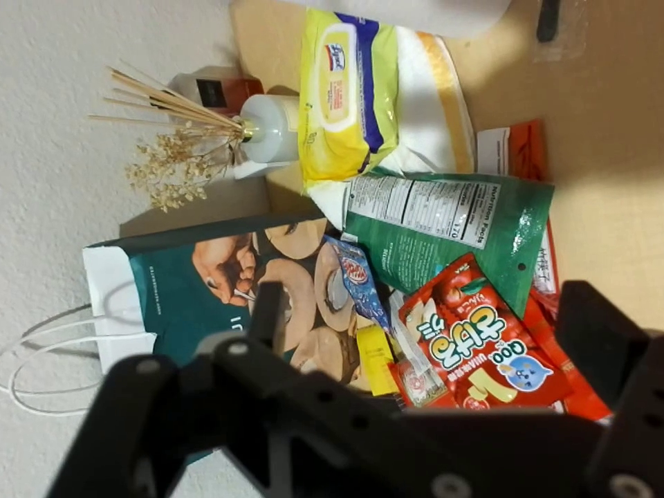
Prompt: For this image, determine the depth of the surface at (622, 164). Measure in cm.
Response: I'd estimate 39.4 centimetres.

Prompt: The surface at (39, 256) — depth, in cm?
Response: Somewhere near 50.5 centimetres.

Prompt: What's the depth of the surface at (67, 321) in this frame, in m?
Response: I'd say 0.518 metres.

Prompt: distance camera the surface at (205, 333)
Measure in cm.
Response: It's 47.0 centimetres away.

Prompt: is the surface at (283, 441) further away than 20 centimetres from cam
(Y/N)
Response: N

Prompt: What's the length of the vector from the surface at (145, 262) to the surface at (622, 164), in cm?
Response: 39.2 centimetres or so.

